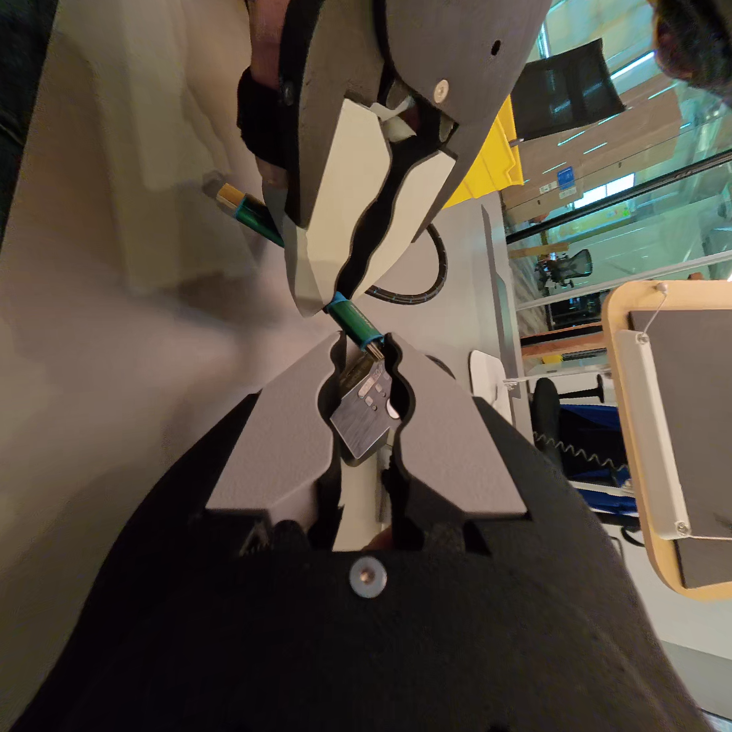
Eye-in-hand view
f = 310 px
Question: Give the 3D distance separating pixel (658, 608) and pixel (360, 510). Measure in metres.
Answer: 5.01 m

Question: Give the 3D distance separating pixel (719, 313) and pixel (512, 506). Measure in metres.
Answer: 0.50 m

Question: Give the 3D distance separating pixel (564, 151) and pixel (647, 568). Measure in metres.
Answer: 4.49 m

